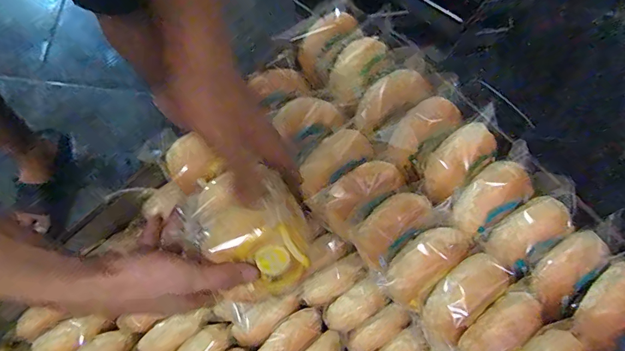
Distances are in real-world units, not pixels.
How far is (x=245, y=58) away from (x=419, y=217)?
26.0cm

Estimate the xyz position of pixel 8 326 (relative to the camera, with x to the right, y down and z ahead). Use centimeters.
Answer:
(-34.9, 17.4, 45.0)

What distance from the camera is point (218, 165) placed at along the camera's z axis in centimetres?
41.3

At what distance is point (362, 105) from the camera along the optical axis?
0.428 meters

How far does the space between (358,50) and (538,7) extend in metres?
0.317

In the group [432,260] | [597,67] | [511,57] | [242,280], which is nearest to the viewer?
[242,280]

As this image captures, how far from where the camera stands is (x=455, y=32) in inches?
27.39

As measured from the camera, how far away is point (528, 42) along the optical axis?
0.616 meters

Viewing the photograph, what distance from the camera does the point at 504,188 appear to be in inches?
15.93

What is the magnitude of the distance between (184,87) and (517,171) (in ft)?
1.201

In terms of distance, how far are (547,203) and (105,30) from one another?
482 millimetres

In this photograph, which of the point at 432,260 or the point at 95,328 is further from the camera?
the point at 95,328

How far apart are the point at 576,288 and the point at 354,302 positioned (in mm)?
227

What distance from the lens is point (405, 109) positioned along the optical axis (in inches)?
16.32

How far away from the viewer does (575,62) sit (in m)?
0.584

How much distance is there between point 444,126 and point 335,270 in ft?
0.692

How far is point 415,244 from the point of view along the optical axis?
15.26 inches

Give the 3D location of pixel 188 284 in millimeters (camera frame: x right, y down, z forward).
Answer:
(-102, 90, 323)

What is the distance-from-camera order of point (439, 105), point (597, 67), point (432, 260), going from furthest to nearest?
point (597, 67), point (439, 105), point (432, 260)

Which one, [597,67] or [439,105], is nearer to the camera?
[439,105]

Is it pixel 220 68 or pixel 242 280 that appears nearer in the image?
pixel 242 280

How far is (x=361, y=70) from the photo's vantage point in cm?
43.2

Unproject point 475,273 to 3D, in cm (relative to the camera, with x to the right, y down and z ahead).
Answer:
(15.7, 9.5, 37.6)
